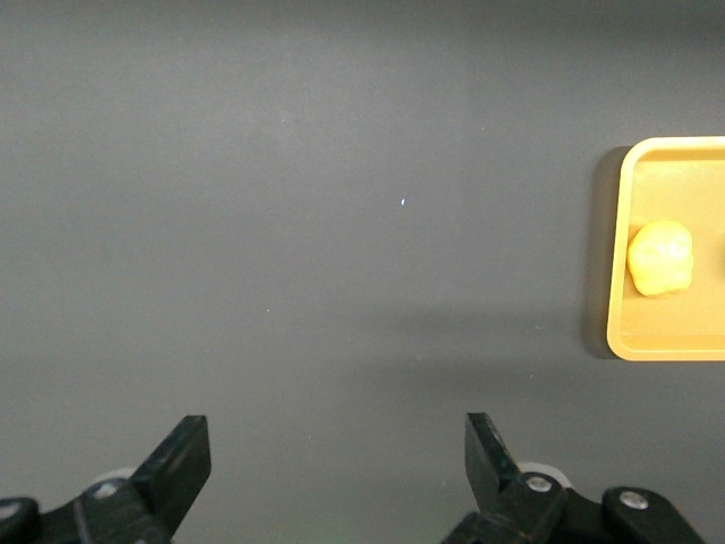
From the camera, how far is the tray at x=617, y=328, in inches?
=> Its depth is about 20.9 inches.
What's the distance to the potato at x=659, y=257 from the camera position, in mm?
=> 487 millimeters.
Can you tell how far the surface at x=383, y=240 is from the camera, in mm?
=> Roughly 545 millimeters.
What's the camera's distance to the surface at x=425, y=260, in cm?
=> I'd estimate 54.8 centimeters.
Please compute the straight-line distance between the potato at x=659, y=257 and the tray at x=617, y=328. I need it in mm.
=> Straight line: 97 millimeters.
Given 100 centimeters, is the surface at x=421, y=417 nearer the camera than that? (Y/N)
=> Y
